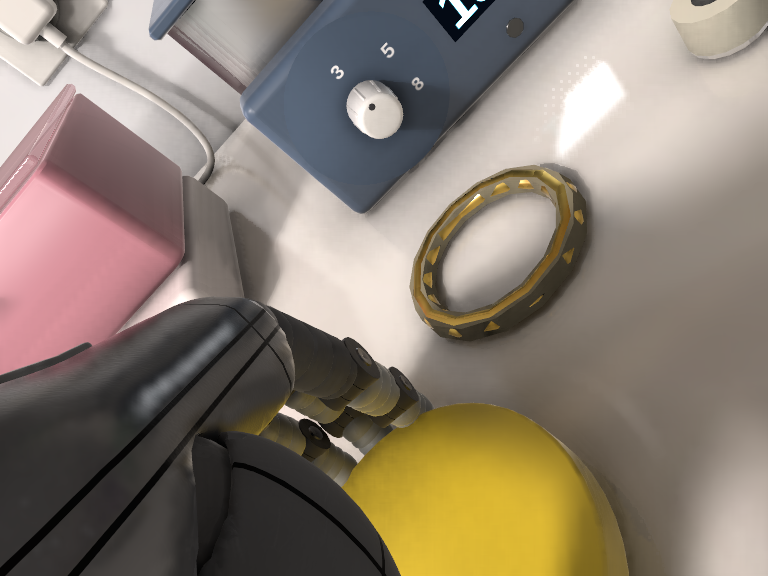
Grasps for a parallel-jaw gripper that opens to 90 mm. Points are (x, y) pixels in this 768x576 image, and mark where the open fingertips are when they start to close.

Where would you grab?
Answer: [[405, 342], [594, 153]]

